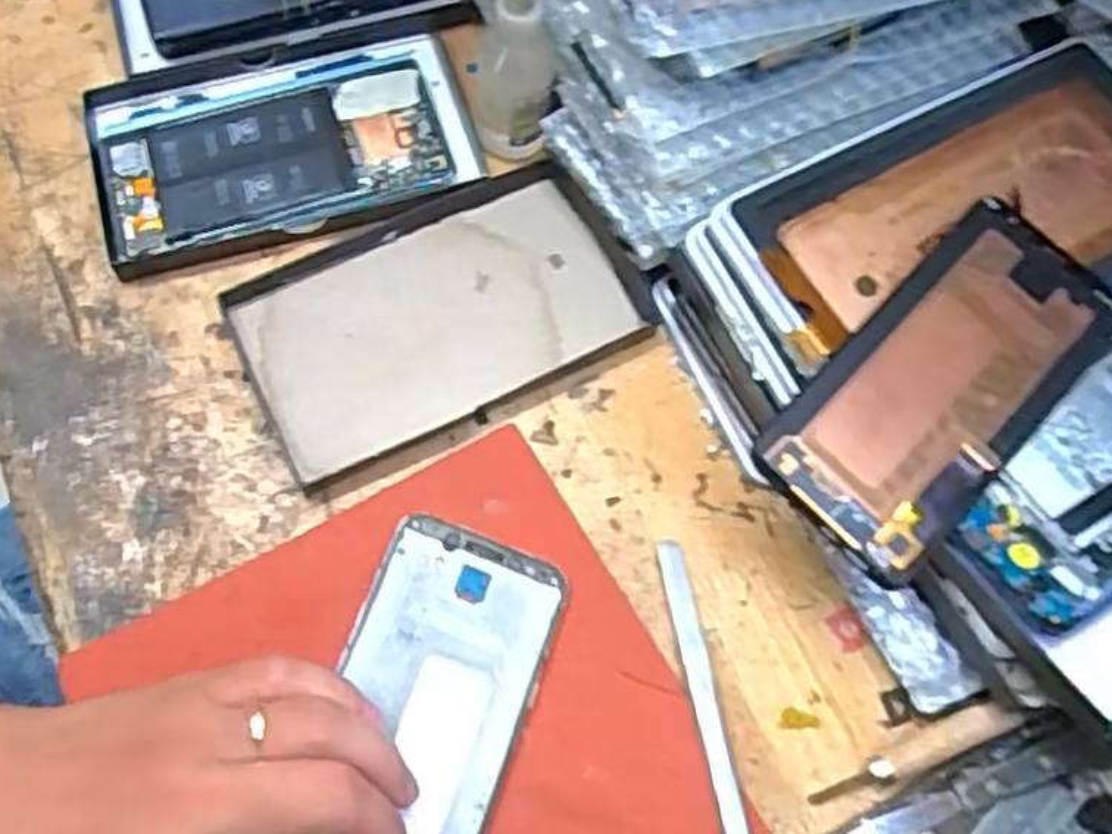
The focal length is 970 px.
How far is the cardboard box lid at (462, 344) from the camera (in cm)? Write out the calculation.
Edge pixels: (257, 398), (614, 240)
Actual span ≈ 17.7 cm
Span in the image = sqrt((614 - 257)^2 + (398 - 240)^2) = 390 px
Distance = focal length * actual span / span in the image = 970 * 17.7 / 390 = 44.0 cm
